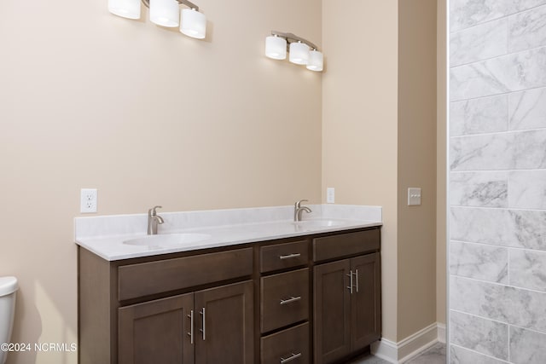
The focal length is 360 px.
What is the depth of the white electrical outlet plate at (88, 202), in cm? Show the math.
Edge pixels: (88, 188), (88, 213)
Physical size: about 12.4 cm
Apparent size = 213 - 188 = 25 px
Distance = focal length * physical size / apparent size = 360 * 12.4 / 25 = 178.6 cm
